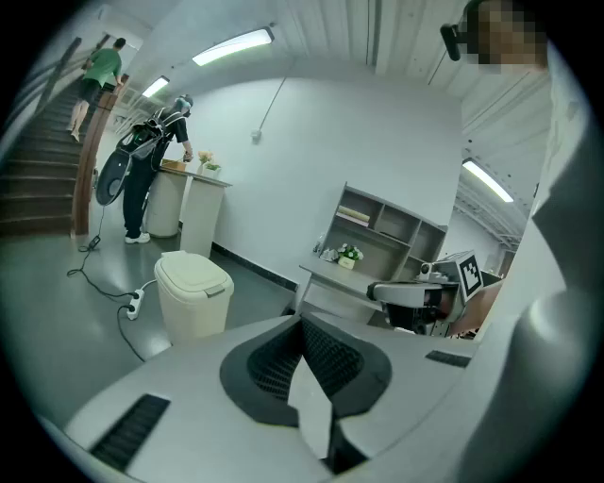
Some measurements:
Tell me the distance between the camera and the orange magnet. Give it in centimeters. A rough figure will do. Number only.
no orange magnet visible

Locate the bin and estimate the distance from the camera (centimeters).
x=193, y=293, 33 cm

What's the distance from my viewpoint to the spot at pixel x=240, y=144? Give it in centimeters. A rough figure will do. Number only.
133

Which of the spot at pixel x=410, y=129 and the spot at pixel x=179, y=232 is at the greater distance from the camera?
spot at pixel x=179, y=232

